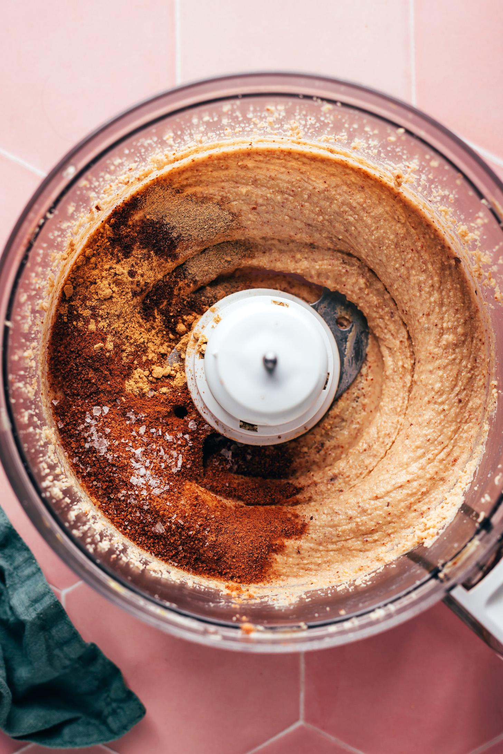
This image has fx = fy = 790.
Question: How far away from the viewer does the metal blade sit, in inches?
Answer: ~12.1 inches

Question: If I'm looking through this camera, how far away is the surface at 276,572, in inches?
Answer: ~11.2 inches

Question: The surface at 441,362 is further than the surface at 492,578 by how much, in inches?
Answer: ~1.6 inches

